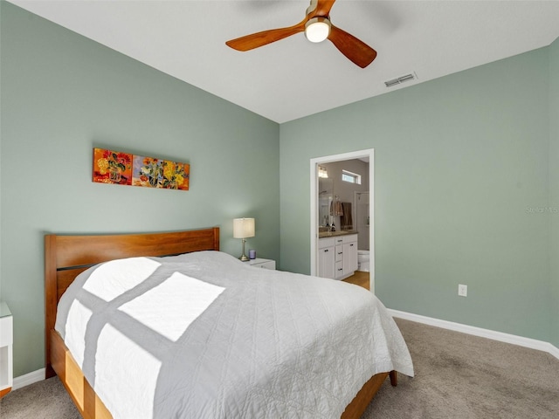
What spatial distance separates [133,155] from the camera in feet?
7.93

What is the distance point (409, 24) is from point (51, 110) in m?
2.85

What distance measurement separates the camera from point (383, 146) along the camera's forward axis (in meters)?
3.22

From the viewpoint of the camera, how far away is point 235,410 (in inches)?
32.1

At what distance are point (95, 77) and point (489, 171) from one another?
3.72 m

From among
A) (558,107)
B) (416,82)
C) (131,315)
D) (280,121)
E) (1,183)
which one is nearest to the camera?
(131,315)

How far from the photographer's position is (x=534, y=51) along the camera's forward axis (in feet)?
7.69

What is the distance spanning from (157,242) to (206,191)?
0.85m

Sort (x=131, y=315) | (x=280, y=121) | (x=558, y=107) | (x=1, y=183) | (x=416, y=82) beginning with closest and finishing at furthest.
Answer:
(x=131, y=315), (x=1, y=183), (x=558, y=107), (x=416, y=82), (x=280, y=121)

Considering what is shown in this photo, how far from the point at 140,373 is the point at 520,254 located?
309 centimetres

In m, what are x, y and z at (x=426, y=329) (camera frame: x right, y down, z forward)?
(1.54, 1.26, 2.72)

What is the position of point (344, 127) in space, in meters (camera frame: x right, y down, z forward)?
(0.89, -1.11, 3.55)

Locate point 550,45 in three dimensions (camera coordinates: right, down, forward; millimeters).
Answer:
(2359, -1425, 2262)

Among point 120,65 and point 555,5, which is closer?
point 555,5

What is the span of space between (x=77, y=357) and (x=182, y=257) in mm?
1031

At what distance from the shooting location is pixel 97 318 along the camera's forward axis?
4.80 feet

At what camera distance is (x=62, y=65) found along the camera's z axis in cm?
205

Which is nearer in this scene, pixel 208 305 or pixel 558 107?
pixel 208 305

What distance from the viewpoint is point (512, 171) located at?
95.8 inches

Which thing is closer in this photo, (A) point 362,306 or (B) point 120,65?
(A) point 362,306

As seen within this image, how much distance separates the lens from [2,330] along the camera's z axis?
150 centimetres

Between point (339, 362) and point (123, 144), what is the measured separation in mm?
2463

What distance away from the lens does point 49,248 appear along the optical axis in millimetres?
1896
